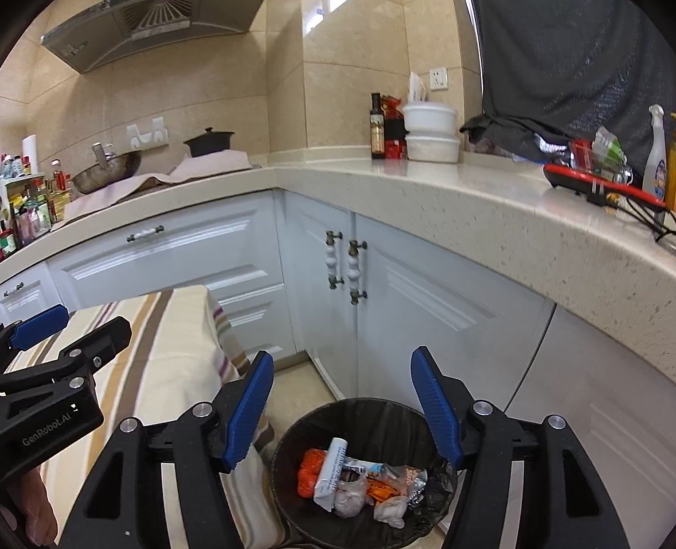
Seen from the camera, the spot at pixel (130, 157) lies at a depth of 67.9 centimeters.
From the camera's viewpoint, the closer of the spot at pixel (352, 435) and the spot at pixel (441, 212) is the spot at pixel (441, 212).
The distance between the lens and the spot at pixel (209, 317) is 40.3 centimeters.
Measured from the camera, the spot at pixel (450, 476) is 26.8 centimeters away.
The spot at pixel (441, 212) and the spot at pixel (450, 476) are 33.6 centimeters apart.
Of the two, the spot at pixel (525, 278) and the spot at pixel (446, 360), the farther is the spot at pixel (446, 360).
